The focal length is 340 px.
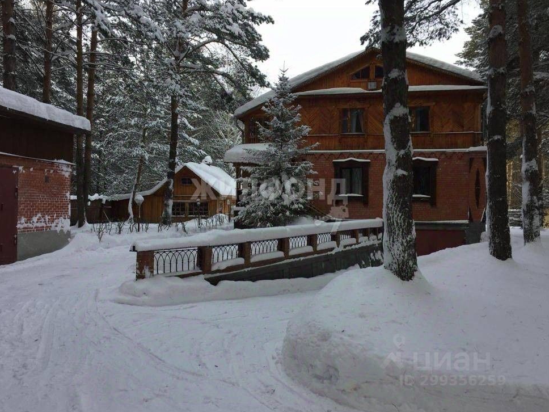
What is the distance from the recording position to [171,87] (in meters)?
14.9

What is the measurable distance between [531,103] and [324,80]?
10685mm

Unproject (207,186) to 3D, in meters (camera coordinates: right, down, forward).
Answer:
(-5.53, -1.57, 27.90)

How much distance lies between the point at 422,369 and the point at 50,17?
2007 centimetres

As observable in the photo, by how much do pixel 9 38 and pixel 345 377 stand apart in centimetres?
1452

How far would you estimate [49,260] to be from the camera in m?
9.84

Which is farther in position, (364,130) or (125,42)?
(364,130)

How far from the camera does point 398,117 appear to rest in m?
5.13

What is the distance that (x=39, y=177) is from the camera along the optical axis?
34.1 feet

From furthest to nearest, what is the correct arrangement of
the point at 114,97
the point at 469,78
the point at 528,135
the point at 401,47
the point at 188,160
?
the point at 188,160
the point at 114,97
the point at 469,78
the point at 528,135
the point at 401,47

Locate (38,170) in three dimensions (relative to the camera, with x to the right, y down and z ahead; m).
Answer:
(-7.30, -1.10, 10.33)

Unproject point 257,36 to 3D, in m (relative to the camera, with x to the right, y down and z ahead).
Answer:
(-0.84, -8.48, 16.86)

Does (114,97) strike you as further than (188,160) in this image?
No

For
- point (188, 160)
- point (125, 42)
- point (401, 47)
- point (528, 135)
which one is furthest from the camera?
point (188, 160)

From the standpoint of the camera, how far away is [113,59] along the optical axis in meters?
15.4

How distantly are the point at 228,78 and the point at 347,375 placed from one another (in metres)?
17.9

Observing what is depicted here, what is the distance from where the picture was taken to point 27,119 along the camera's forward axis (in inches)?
384

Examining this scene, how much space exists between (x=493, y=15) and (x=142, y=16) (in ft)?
32.7

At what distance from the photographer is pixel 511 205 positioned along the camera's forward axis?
36208mm

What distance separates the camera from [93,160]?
32915 mm

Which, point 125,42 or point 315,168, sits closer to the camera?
point 125,42

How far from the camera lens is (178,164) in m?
27.7

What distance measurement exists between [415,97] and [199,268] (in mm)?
15474
